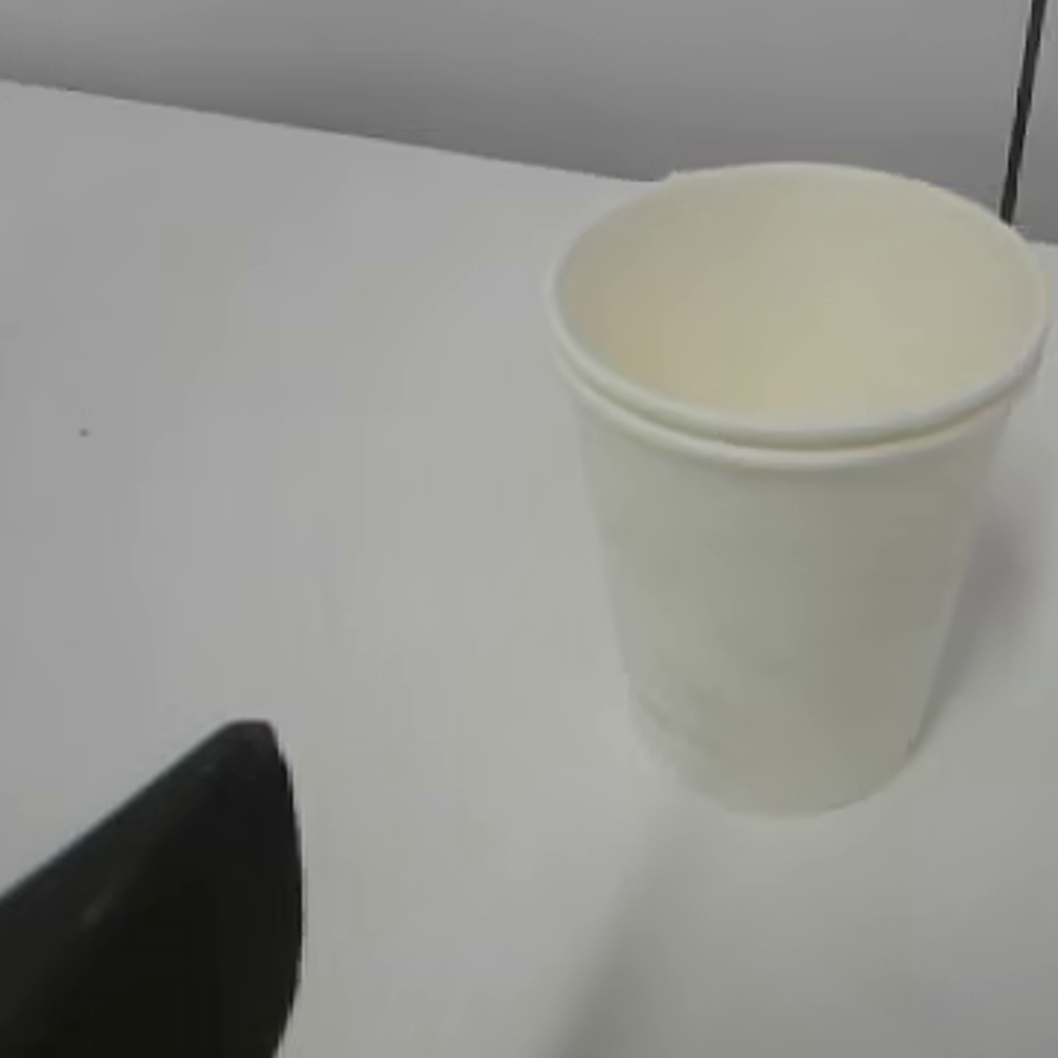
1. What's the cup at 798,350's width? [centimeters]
6.2 centimetres.
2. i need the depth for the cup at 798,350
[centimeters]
24.6 centimetres.
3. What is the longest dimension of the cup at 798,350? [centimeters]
10.2 centimetres.
